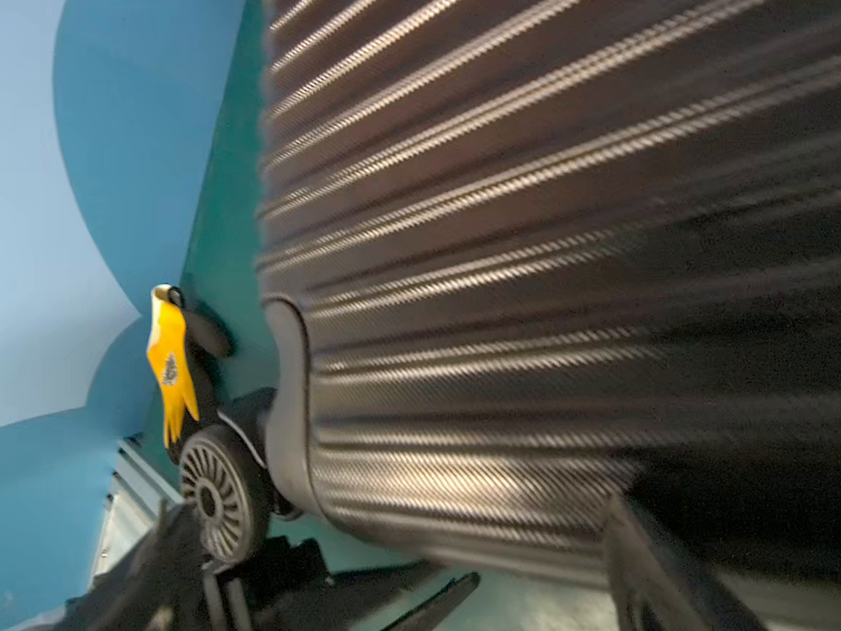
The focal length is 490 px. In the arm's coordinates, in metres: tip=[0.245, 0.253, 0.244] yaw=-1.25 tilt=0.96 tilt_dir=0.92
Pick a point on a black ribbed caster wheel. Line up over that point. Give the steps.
Black ribbed caster wheel: at (227, 489)
Spot straight below the gripper: (474, 526)
Error right in the image ≈ -0.128 m
Error up in the image ≈ -0.003 m
Image right, in the arm's axes = (cos(yaw), sin(yaw)) = (cos(-1.25), sin(-1.25)) = (0.315, -0.949)
Image up, in the arm's axes = (-sin(yaw), cos(yaw)) = (0.949, 0.315)
Move = error right * image right + error up * image up = -0.128 * (0.315, -0.949) + (-0.003) * (0.949, 0.315) = (-0.043, 0.121) m
New position = tip + move = (0.245, 0.253) + (-0.043, 0.121) = (0.202, 0.374) m
Length of the move = sqrt((-0.043)^2 + 0.121^2) = 0.128 m
Lined up before the move (within 0.02 m)? 0.128 >= 0.02, so no
